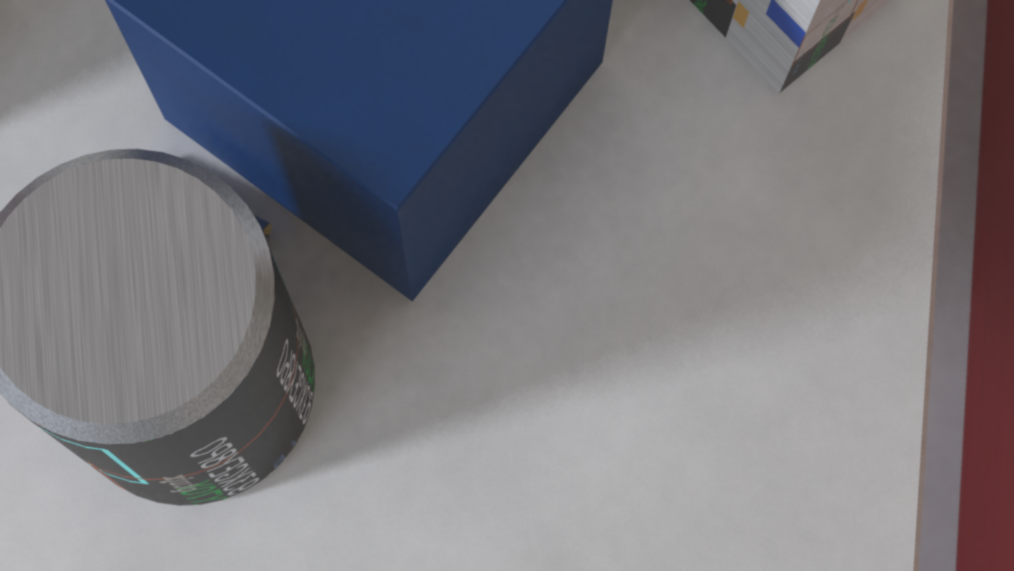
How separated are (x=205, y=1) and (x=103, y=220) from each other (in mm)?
72

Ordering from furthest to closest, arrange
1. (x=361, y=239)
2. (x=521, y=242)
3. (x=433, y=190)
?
(x=521, y=242) → (x=361, y=239) → (x=433, y=190)

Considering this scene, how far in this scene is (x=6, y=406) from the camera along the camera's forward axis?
514mm

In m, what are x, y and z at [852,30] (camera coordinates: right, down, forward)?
(0.110, -0.081, 0.546)

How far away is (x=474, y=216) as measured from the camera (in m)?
0.523

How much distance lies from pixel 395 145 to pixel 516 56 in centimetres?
4.0

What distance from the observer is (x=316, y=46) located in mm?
449

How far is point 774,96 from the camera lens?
54.3cm

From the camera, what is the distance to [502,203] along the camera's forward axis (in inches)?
20.98

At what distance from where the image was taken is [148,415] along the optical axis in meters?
0.402

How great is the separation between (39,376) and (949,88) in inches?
37.71

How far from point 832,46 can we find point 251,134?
0.190m

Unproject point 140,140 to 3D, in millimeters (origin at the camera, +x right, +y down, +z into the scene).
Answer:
(-115, -46, 537)

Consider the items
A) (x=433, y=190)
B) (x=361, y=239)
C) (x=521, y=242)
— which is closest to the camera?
(x=433, y=190)

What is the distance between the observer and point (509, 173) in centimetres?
52.8

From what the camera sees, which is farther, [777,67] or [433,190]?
[777,67]

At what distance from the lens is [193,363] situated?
0.406 meters

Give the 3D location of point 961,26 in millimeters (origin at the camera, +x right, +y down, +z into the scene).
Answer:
(334, -190, 1257)

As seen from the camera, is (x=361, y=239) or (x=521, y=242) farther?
(x=521, y=242)

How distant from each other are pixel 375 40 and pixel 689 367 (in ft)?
0.475

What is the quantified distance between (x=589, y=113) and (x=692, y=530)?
135 millimetres

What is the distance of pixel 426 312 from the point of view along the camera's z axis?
1.717 ft
